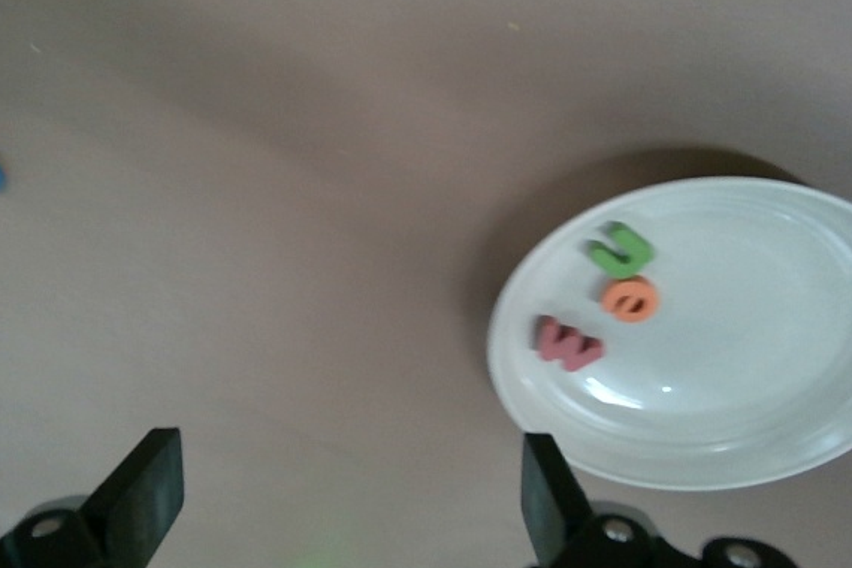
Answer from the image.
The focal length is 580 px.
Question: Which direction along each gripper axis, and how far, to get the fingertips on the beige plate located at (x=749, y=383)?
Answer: right: 20.4 cm / down: 3.8 cm / forward: 14.1 cm

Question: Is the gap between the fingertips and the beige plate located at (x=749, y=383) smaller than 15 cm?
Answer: no

